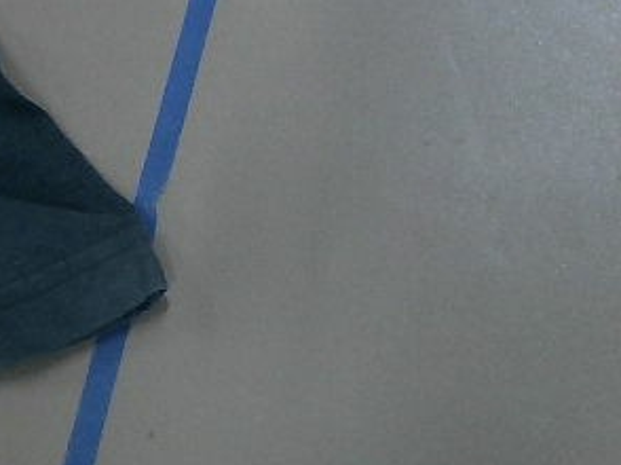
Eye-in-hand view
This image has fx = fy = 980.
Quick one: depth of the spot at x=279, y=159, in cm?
roughly 33.8 cm
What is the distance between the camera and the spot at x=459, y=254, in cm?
roughly 32.0 cm
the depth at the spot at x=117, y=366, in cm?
roughly 33.0 cm
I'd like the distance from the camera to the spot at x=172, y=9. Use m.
roughly 0.359 m
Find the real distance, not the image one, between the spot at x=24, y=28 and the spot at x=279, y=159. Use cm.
roughly 10.9 cm
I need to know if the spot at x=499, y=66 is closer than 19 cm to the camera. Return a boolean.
false
